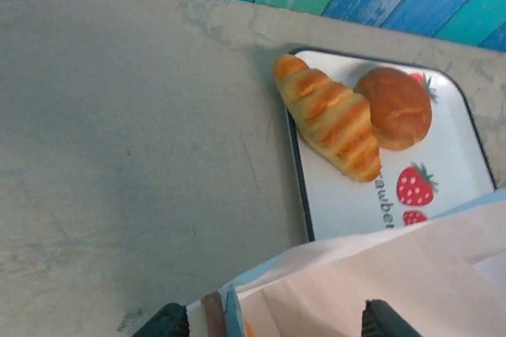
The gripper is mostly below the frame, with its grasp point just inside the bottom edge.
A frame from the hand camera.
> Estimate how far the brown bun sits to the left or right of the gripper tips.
Right by 123 mm.
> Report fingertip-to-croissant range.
318 mm.
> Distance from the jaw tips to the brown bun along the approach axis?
358 mm.
